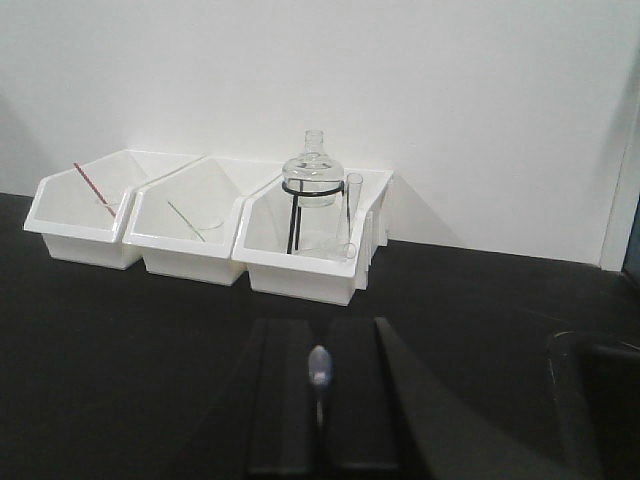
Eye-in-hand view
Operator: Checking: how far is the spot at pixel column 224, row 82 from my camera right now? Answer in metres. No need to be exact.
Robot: Approximately 0.76 metres
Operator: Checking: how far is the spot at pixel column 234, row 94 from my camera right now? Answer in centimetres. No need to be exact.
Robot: Approximately 76 centimetres
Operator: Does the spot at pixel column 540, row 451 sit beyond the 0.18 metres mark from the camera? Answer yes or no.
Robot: Yes
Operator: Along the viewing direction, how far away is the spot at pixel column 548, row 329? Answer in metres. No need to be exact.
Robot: Approximately 0.55 metres
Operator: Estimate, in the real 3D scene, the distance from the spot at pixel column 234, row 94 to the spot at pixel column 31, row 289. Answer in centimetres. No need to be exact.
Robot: Approximately 39 centimetres
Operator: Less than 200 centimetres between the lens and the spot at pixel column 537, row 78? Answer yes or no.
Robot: Yes
